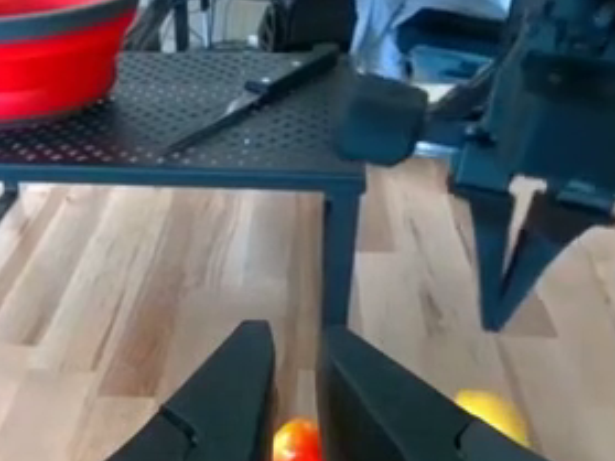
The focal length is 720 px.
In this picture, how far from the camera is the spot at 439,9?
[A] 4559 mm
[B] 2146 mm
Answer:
B
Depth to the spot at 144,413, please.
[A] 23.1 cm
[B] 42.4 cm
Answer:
B
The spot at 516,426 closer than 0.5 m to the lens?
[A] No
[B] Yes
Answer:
B
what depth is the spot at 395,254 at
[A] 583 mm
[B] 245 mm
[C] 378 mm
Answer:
A
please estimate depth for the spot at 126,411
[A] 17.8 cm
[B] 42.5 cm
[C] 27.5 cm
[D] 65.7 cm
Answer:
B
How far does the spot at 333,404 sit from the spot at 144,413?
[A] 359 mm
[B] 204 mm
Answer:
A
